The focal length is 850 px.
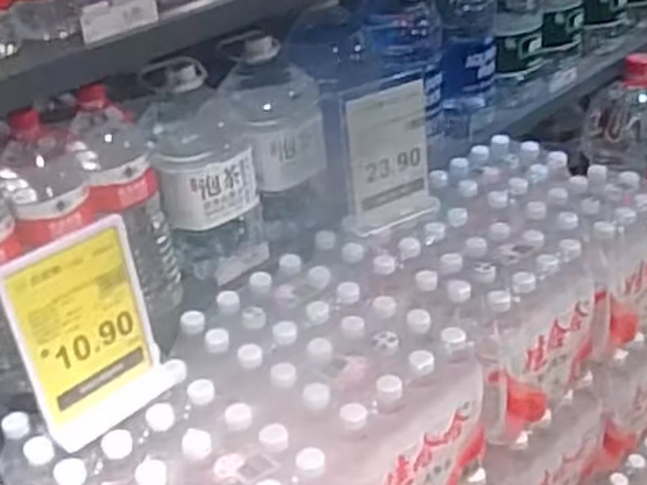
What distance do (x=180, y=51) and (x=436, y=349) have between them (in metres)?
0.532

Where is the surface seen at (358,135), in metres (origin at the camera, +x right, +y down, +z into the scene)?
(0.050, -0.152, 1.205)

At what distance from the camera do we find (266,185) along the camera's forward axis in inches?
48.89

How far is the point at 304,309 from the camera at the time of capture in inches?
44.84

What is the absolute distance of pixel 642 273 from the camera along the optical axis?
128.9 centimetres

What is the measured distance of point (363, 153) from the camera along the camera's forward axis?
1.220 metres

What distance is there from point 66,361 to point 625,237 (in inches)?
31.65

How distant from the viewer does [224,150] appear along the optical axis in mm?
1209

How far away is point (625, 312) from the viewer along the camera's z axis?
1290mm

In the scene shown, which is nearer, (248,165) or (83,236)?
(83,236)

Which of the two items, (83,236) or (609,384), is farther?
(609,384)

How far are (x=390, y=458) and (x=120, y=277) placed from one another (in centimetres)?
37.1

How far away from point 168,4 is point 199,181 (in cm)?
23.4

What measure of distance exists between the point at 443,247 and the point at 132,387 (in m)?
0.487

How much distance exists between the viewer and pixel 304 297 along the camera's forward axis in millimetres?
1158

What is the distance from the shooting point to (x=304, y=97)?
1.244 m

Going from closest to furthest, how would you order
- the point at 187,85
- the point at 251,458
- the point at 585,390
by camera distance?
the point at 251,458 → the point at 187,85 → the point at 585,390

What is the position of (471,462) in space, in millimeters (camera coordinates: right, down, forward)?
(196, 290, 1116)

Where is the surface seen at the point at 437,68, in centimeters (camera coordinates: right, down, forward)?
(19.2, -29.2, 142.4)

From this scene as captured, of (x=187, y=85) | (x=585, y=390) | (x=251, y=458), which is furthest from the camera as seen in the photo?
(x=585, y=390)

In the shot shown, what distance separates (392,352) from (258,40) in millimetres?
490

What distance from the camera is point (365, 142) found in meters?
1.212

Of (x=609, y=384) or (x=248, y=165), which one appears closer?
(x=248, y=165)
